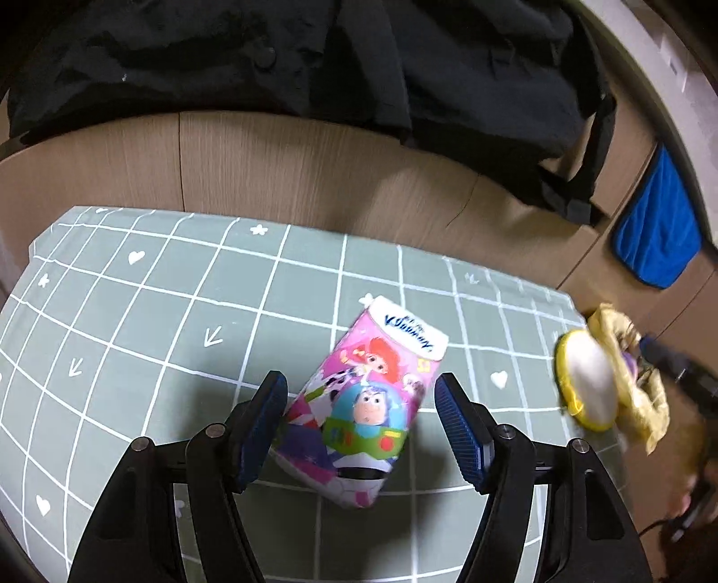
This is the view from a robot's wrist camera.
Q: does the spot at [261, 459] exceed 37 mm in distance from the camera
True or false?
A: true
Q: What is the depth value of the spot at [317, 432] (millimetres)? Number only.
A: 105
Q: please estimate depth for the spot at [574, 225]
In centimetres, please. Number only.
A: 22.3
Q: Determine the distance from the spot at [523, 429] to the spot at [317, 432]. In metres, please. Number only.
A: 0.145
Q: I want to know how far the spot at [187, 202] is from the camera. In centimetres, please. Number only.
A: 20.3
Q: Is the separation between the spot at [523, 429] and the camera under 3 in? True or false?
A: false
